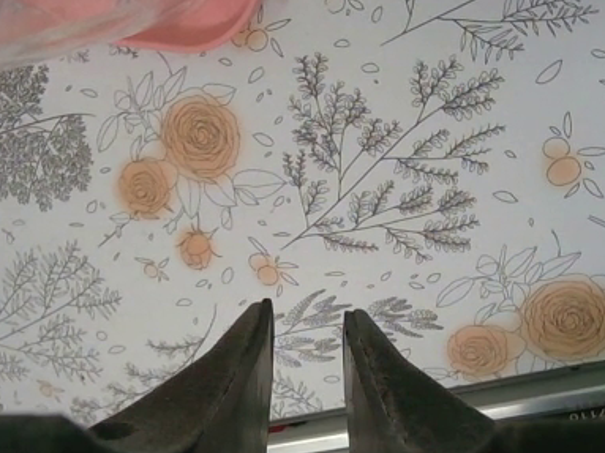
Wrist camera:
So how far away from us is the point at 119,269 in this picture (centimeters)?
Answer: Roughly 32.4 cm from the viewpoint.
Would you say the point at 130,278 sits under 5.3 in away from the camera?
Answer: No.
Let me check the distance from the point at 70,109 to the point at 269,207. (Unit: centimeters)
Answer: approx 10.9 cm
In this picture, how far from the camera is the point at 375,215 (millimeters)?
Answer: Close to 273 mm.
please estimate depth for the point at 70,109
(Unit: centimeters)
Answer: Looks like 30.2 cm.
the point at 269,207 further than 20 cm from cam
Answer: Yes.
